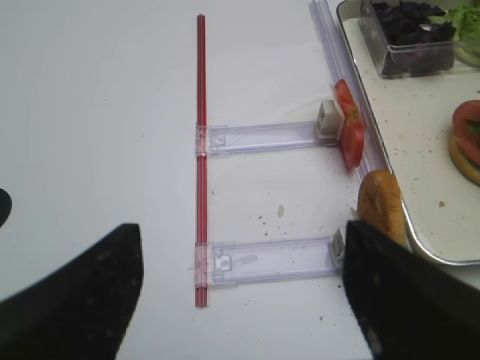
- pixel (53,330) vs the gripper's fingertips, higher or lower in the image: lower
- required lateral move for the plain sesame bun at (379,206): right
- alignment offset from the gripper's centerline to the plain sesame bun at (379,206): right 9.4 cm; down 4.9 cm
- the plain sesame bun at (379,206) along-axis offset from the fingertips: 11.9 cm
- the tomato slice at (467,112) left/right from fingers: right 20.2 cm
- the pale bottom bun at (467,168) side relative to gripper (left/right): right
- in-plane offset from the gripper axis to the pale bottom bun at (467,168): right 19.8 cm; down 5.2 cm
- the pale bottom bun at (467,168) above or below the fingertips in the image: above
